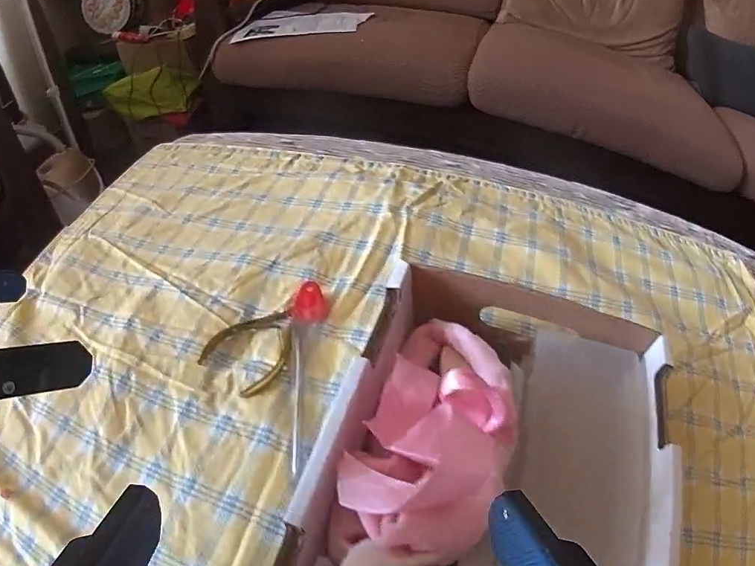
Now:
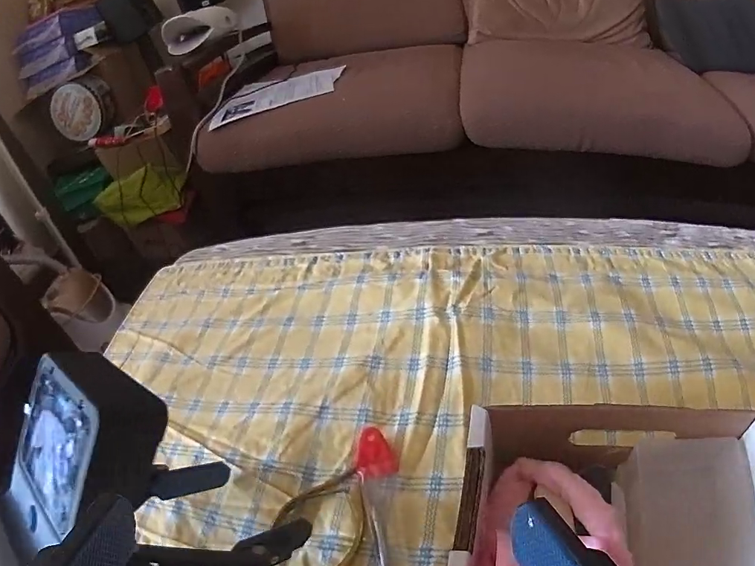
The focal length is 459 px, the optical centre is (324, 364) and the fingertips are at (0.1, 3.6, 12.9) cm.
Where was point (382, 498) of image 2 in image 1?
[308, 338]
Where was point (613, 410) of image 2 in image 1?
[520, 293]
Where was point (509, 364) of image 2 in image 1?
[444, 260]
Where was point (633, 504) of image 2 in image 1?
[530, 383]
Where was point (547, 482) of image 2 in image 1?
[452, 340]
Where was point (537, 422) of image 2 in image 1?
[452, 287]
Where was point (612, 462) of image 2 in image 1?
[517, 349]
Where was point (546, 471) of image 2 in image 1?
[452, 330]
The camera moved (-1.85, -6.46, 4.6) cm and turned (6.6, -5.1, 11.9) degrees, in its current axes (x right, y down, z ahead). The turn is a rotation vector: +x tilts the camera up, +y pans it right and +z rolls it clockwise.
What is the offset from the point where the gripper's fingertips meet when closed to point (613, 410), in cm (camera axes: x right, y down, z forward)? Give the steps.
Match in image 1: (520, 293)
Lens distortion: too large to triangulate
Depth ≈ 20.3 cm
Right of the camera ≈ 14.9 cm
Down from the camera ≈ 2.4 cm
Offset = (right, down, depth) − fingertips = (14.9, 2.4, 20.3) − (0.1, 3.6, 12.9) = (14.8, -1.2, 7.4) cm
Between the fingers? no
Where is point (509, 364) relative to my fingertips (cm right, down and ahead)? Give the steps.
Match in image 1: (444, 260)
Lens distortion: too large to triangulate
Depth ≈ 30.9 cm
Right of the camera ≈ 13.2 cm
Down from the camera ≈ 0.0 cm
Offset = (right, down, depth) − fingertips = (13.2, 0.0, 30.9) − (0.1, 3.6, 12.9) = (13.1, -3.6, 18.0) cm
Between the fingers? no
